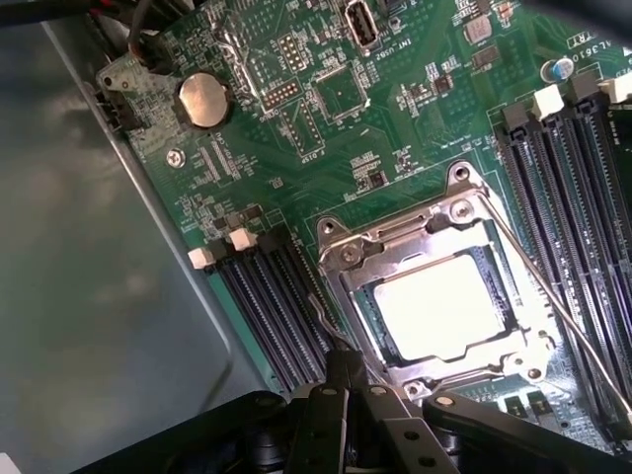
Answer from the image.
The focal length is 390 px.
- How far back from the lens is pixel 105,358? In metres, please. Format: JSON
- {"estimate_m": 0.120}
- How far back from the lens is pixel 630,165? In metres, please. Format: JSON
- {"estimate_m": 0.127}
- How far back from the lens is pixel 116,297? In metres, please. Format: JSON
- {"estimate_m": 0.133}
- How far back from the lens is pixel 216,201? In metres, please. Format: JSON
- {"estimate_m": 0.168}
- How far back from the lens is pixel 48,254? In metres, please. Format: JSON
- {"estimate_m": 0.115}
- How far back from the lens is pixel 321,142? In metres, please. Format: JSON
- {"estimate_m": 0.153}
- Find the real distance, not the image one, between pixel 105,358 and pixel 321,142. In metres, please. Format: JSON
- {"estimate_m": 0.107}
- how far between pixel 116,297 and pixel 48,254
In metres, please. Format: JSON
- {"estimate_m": 0.026}
